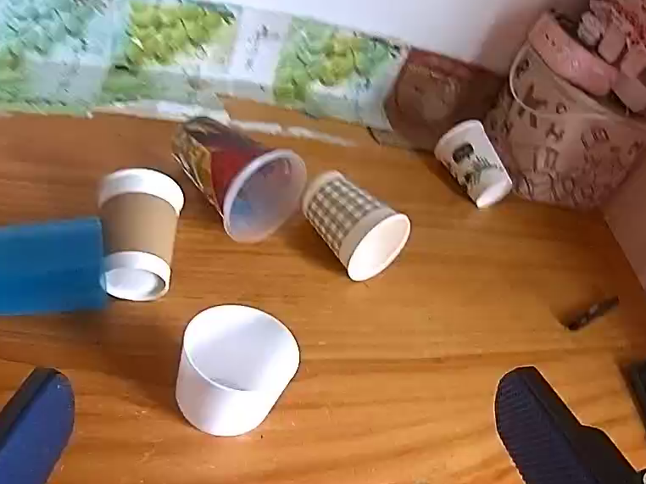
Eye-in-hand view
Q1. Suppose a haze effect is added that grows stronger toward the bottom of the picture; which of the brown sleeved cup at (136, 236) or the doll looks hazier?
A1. the brown sleeved cup

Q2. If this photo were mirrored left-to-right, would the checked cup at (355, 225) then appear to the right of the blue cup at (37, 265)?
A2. no

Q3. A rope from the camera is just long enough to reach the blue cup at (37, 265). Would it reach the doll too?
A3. no

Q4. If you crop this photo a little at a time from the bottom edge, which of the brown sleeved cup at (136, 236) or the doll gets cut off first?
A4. the brown sleeved cup

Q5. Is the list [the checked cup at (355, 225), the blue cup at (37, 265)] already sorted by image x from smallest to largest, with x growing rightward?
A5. no

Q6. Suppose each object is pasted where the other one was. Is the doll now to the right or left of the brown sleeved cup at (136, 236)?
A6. left

